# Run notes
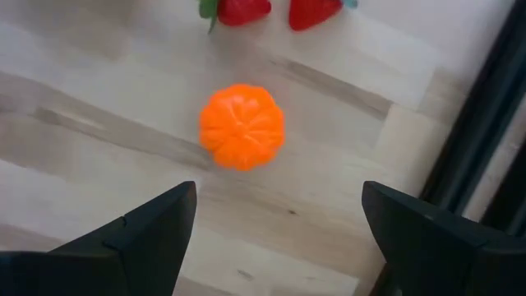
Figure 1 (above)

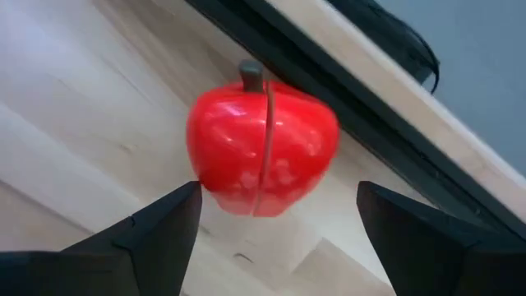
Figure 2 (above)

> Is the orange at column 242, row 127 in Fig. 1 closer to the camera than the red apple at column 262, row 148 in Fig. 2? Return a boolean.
False
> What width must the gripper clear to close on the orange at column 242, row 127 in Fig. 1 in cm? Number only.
4.8
